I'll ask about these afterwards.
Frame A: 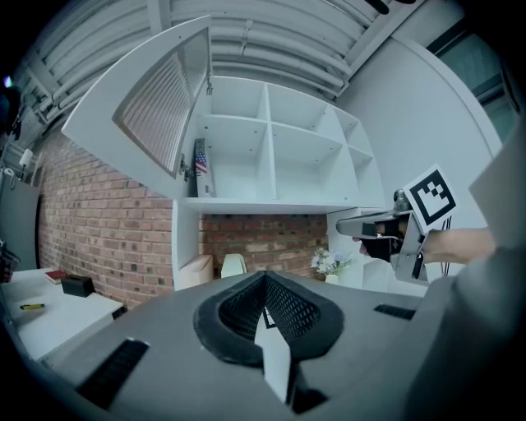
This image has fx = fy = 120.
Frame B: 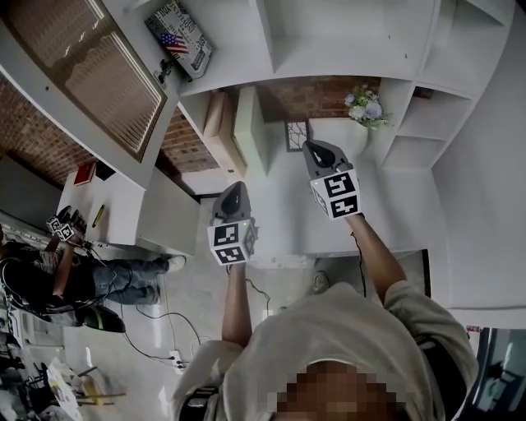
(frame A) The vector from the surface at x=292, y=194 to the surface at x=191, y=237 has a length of 53.4 centimeters.
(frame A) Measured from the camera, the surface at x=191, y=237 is 41.4 centimeters away.
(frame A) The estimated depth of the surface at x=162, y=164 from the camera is 21.2 centimeters.
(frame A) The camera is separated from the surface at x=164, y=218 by 54.1 centimeters.
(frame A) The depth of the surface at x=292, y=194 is 67.8 centimeters.
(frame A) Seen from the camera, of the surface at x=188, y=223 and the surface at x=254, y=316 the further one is the surface at x=188, y=223.
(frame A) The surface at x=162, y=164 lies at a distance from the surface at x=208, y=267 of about 35.2 centimeters.
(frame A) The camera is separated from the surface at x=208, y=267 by 39.4 centimeters.
